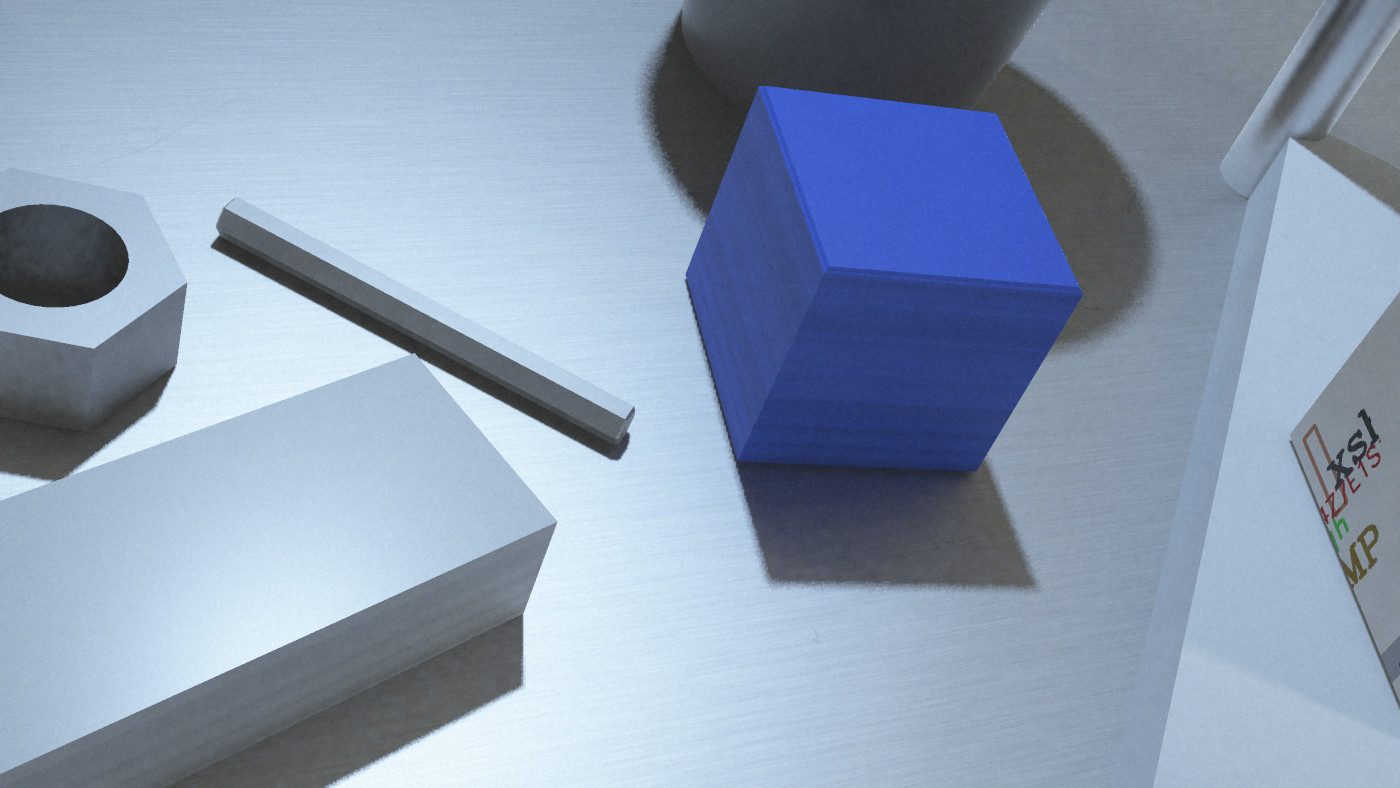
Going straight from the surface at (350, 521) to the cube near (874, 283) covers 8.2 cm.
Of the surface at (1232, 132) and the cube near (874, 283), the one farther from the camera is the surface at (1232, 132).
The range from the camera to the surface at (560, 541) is 26.2 cm.
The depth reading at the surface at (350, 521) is 22.7 cm.
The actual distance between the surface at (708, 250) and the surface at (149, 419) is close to 9.5 cm.
